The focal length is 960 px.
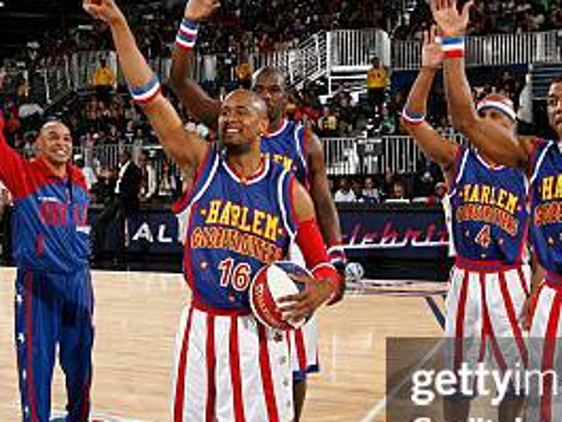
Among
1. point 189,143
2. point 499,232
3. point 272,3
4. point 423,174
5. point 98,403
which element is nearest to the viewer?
point 189,143

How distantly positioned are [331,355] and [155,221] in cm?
914

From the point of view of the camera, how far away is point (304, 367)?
5019 mm

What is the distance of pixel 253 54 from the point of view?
1035 inches

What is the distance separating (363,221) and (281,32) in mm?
13185

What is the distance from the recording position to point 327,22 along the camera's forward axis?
2741cm

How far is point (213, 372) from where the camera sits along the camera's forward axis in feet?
11.9

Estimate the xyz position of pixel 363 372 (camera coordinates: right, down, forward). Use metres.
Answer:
(0.66, 1.29, 7.64)

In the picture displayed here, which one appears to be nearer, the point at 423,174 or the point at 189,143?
the point at 189,143

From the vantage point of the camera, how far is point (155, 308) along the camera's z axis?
11013 millimetres

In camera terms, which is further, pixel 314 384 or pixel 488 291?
pixel 314 384

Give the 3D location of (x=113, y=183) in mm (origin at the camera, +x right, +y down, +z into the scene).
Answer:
(-3104, -504, 17836)

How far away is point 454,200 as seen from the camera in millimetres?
4749

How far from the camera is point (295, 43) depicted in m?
26.1

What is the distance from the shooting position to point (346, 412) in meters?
6.40

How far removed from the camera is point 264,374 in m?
3.63

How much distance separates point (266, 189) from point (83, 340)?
2.25m

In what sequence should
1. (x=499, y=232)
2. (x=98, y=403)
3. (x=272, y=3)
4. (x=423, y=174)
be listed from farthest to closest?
(x=272, y=3), (x=423, y=174), (x=98, y=403), (x=499, y=232)

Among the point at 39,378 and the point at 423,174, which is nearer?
the point at 39,378

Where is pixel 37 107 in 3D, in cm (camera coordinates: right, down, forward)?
(-705, -299, 2792)

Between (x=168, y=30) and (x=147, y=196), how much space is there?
11901 millimetres

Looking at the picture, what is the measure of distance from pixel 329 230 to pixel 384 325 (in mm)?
5056

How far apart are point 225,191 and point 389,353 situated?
5.08 m
